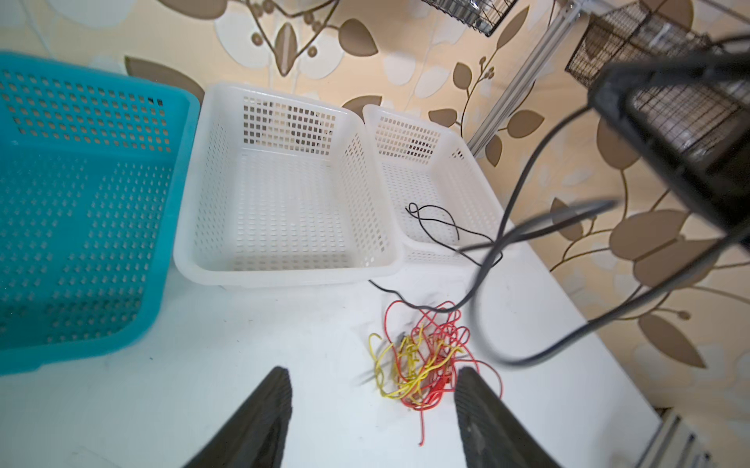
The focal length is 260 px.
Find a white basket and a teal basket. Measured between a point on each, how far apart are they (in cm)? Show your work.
White basket: at (287, 218), depth ~ 44.2 cm
Teal basket: at (97, 132), depth ~ 37.3 cm
Offset across the image ~ 27.4 cm
Depth offset = 44.2 - 37.3 = 6.9 cm
Straight-line distance = sqrt(offset across the image**2 + depth offset**2) = sqrt(27.4**2 + 6.9**2) = 28.3 cm
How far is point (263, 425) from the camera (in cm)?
7.2
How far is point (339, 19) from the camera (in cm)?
42.7
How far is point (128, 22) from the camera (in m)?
0.334
